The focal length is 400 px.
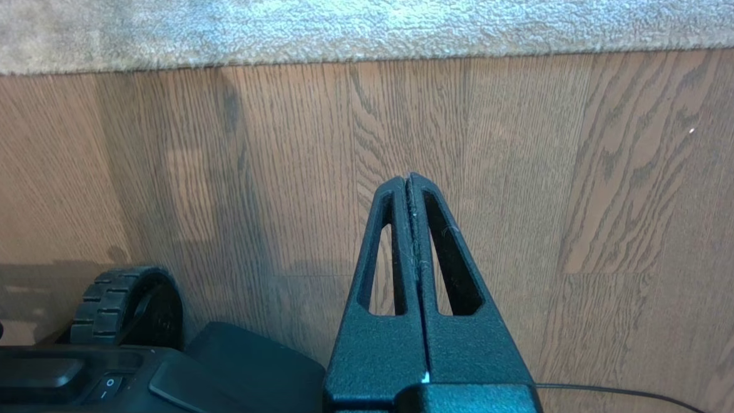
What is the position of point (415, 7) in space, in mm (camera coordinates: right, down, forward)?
(47, -196, 392)

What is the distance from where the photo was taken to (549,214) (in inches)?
18.78

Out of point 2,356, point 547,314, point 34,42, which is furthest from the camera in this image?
point 547,314

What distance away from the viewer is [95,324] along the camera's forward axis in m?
0.438

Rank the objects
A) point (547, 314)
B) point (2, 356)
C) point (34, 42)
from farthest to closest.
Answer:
point (547, 314)
point (34, 42)
point (2, 356)

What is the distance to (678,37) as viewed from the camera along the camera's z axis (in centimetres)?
38.7

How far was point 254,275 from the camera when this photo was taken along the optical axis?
547 millimetres

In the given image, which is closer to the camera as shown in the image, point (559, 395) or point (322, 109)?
point (322, 109)

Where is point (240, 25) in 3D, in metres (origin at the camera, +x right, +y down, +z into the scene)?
(-0.129, -0.184, 0.411)

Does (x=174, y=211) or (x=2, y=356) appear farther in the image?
(x=174, y=211)

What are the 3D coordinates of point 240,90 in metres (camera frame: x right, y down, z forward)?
(-0.140, -0.128, 0.447)

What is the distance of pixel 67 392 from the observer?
0.344 m

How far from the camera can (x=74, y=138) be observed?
1.579ft

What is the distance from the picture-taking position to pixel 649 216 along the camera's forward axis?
0.473 m

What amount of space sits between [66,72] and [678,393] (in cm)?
91.8

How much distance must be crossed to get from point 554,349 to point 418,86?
412mm

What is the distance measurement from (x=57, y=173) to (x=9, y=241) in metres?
0.142

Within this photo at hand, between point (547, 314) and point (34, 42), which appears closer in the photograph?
point (34, 42)

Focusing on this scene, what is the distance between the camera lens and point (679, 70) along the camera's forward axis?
406 mm

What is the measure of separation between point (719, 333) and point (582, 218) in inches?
11.51

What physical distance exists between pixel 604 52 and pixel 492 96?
0.117m

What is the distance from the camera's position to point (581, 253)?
495mm

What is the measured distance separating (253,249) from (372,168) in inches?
7.66
